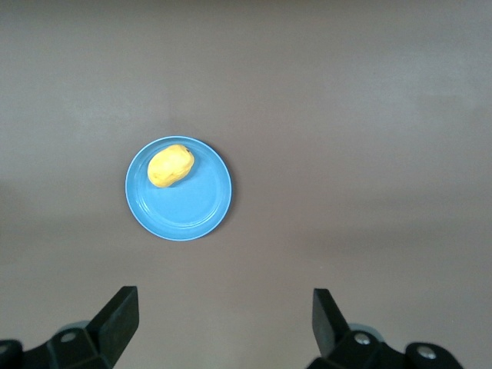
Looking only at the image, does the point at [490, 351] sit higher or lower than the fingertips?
lower
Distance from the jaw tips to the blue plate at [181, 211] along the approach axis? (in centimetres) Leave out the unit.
41.3
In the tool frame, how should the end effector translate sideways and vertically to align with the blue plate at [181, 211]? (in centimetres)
11.3 to the left; 3.9 down
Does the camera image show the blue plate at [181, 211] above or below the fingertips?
above
